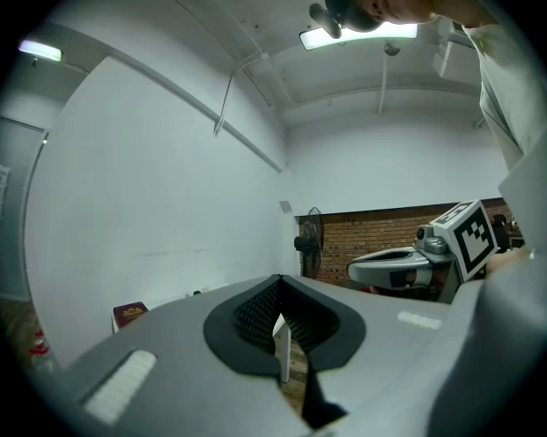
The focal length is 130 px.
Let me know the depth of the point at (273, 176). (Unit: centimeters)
I'd estimate 181.4 cm.
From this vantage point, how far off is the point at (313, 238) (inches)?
Maybe 49.6 in.
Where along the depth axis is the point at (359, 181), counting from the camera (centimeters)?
Its depth is about 156.0 cm.
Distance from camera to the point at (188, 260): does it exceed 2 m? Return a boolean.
false
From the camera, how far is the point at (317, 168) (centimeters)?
Looks like 184.7 cm.
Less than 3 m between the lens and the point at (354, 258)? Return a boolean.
true
